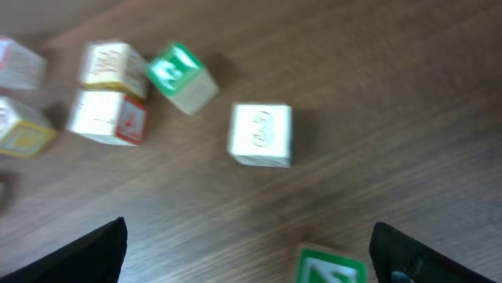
With the pale cube at 21,63 as reference, camera depth of the plain engraved cube at 260,132: closer.
The pale cube at 21,63 is, relative to the gripper in this image, on the left.
Which way the plain engraved cube at 260,132 moves to reach the pale cube at 21,63, left or right in the image: left.
